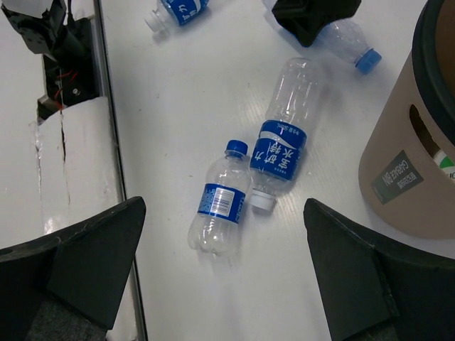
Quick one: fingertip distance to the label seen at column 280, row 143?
About 22.2 cm
